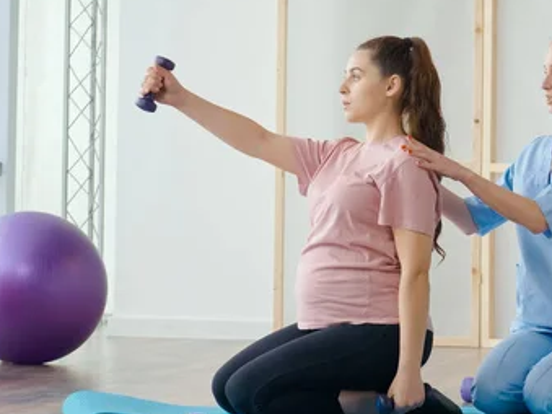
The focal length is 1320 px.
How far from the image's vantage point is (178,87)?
10.5ft

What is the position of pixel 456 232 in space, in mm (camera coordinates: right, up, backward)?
(822, -115, -5960)

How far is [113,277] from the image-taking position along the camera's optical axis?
7092 millimetres

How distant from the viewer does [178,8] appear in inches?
252

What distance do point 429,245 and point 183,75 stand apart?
3442mm

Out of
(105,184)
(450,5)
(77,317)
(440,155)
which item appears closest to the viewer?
(440,155)

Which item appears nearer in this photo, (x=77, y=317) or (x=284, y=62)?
(x=77, y=317)

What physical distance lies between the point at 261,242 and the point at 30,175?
179 cm

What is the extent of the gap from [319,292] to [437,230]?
0.37 m

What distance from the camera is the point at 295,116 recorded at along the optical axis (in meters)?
6.15

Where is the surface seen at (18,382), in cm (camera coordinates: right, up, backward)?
(-81, -55, -421)

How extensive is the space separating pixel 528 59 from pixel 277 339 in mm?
2946

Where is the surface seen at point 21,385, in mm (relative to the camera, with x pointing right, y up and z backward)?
(-784, -552, -4116)

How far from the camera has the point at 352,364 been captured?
314 centimetres

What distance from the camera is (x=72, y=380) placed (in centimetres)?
429

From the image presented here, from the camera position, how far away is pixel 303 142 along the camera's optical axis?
3.40 meters

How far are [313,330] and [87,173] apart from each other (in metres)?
4.32

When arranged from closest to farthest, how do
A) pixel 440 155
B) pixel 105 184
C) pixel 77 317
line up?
1. pixel 440 155
2. pixel 77 317
3. pixel 105 184

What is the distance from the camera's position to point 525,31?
5916 millimetres

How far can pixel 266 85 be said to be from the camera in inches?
248

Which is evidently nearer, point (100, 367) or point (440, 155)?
point (440, 155)

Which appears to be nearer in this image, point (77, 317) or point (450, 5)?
point (77, 317)

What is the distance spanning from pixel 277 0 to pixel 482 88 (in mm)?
1058
